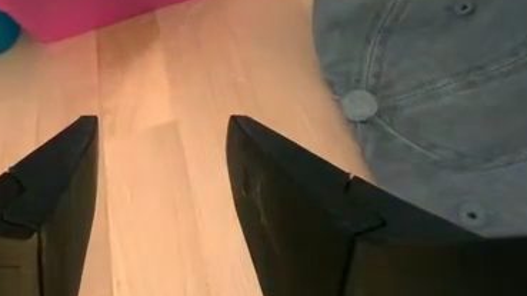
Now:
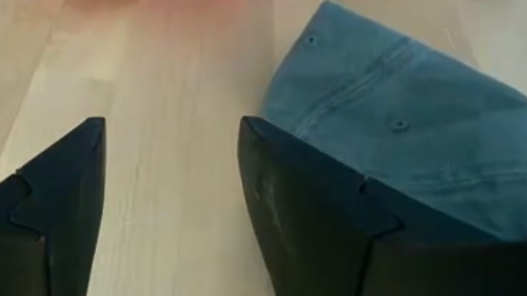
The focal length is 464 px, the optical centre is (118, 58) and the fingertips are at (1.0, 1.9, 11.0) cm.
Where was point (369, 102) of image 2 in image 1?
[416, 6]
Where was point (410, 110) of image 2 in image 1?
out of view
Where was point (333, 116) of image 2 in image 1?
[392, 36]
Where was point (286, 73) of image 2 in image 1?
[323, 23]
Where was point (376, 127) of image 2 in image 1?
[442, 24]
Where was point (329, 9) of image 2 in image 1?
out of view
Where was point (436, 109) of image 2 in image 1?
out of view
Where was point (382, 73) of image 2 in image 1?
out of view
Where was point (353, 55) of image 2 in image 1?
out of view
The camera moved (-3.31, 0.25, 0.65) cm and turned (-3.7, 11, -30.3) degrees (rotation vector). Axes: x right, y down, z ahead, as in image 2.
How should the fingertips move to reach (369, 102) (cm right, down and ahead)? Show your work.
Match in image 1: (416, 6)
Lens distortion: small
With the camera's turn undone = (416, 6) rotated by (3.7, -11, 30.3) degrees = (300, 104)
Shift in x = 300 − 369 = -69 px
Pixels from centre = 300 − 118 = 182 px
Depth = (focal length × move right − pixels from centre × move ahead) ÷ shift = (464 × (-3.31) − 182 × 0.65) ÷ (-69) = (-1535.84 − 118.3) ÷ (-69) = -1654.14 ÷ (-69) = 24.0 cm
Right of the camera = (x − centre x) × depth ÷ focal length = (369 − 118) × 24.0 ÷ 464 = 13.0 cm
Down from the camera = (y − centre y) × depth ÷ focal length = (102 − 58) × 24.0 ÷ 464 = 2.3 cm
From the fingertips = (right, down, depth) − fingertips = (13.0, 2.3, 24.0) − (1.0, 1.9, 11.0) = (12.0, 0.4, 13.0) cm
If I closed now, would that point be between the fingertips? no
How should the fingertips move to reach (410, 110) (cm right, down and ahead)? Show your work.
Match in image 1: out of view, so can't triangulate
Depth by eye ≈ 23.7 cm
Right of the camera ≈ 15.1 cm
Down from the camera ≈ 2.7 cm
From the fingertips = (right, down, depth) − fingertips = (15.1, 2.7, 23.7) − (1.0, 1.9, 11.0) = (14.1, 0.8, 12.7) cm
If I closed now, would that point be between the fingertips? no
